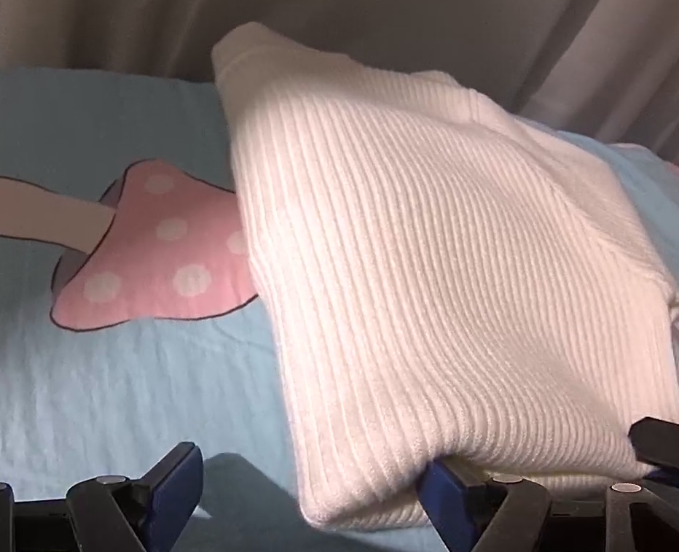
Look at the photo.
Where along the depth axis is the point at (437, 176), counting from the camera? 0.24 meters
Guess how far the point at (203, 551) is from the lens. 0.14 meters
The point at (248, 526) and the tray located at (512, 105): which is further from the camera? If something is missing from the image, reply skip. skip
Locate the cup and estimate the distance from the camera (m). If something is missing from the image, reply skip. skip
At which pixel can you see the white ribbed knit garment, and how far away, in m? If something is missing from the image, reply skip. (438, 278), 0.20 meters
